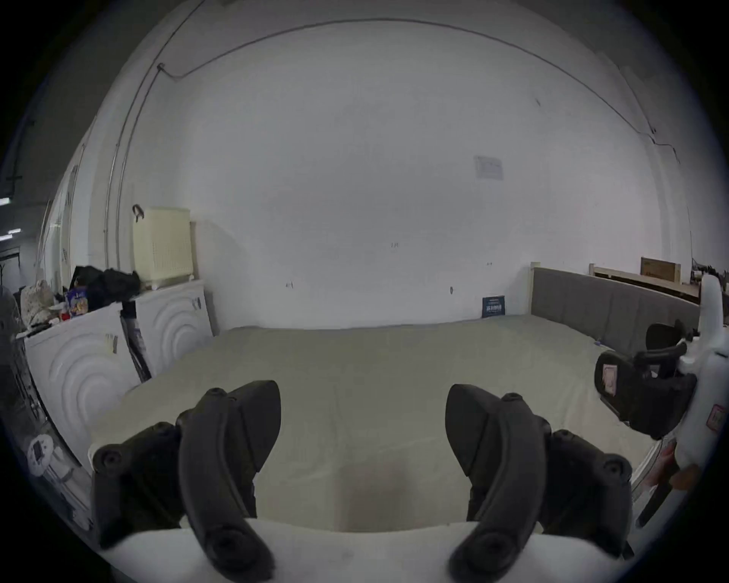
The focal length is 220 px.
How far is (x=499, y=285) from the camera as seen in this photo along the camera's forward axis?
1.203m

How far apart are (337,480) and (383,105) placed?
1.712 meters

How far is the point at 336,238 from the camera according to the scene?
1.191 m

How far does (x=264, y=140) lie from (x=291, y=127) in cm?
19.7

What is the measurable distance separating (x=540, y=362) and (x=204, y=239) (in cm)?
198.3

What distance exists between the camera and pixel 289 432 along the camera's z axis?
43.7cm

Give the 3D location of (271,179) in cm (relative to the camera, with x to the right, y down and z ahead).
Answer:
(-57.6, -69.7, 113.3)

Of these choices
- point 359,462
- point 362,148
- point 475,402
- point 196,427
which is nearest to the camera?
point 196,427

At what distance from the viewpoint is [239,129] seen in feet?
3.479

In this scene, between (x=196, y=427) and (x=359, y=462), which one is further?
(x=359, y=462)

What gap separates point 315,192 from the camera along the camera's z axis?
114.6 centimetres

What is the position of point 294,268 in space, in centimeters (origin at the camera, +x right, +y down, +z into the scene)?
(-41.7, -14.2, 122.4)

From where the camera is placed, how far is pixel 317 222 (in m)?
1.178

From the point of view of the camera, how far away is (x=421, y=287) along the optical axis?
1.220m

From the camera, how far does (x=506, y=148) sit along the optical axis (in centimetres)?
104.1

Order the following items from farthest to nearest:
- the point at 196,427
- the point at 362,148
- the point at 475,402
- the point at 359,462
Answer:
the point at 362,148, the point at 359,462, the point at 475,402, the point at 196,427

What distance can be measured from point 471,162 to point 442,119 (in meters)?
0.343

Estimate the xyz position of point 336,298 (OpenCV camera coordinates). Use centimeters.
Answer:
(-16.2, 3.5, 124.0)

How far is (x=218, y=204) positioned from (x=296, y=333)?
1.033m

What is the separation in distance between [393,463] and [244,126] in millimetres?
1902

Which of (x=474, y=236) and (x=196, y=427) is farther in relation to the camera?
(x=474, y=236)

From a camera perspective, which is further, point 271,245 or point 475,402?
point 271,245

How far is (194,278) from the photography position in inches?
47.87
